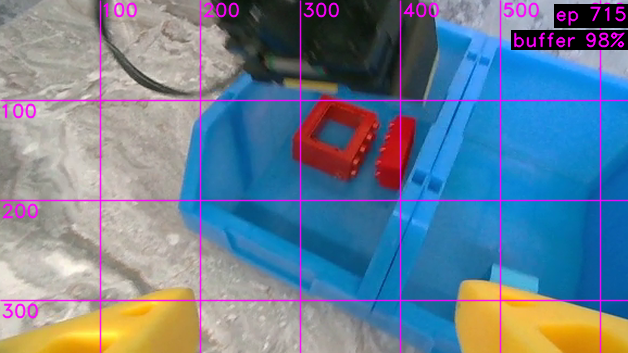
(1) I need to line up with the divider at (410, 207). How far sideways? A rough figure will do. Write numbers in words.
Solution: Right: two inches
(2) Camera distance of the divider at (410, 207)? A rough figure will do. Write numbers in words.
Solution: Ten inches
